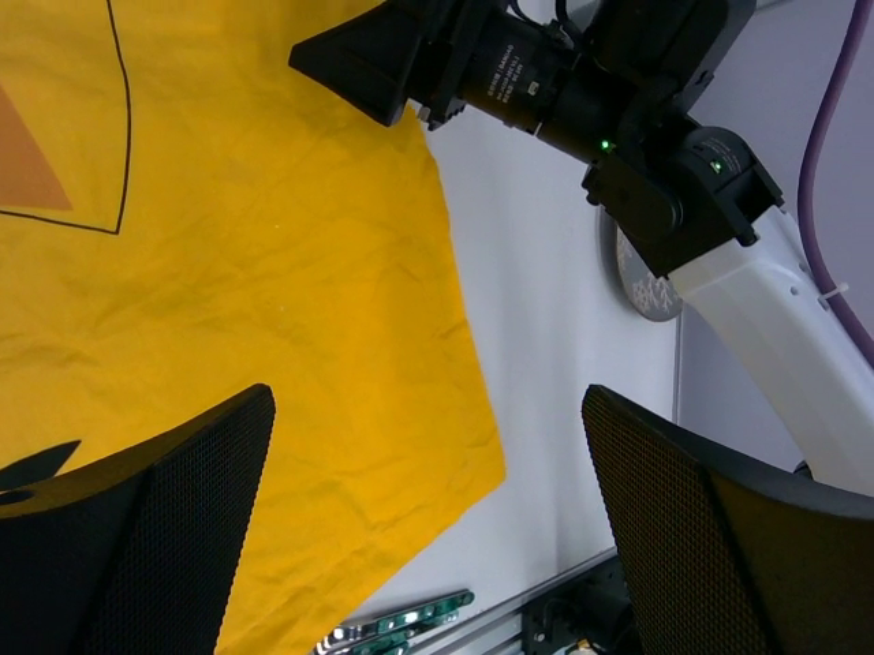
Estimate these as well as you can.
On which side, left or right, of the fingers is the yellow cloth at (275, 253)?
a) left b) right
a) left

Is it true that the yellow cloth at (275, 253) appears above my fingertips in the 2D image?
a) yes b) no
a) yes

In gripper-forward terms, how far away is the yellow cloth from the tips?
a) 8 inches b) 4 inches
a) 8 inches

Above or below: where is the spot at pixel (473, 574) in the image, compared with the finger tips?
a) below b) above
a) below

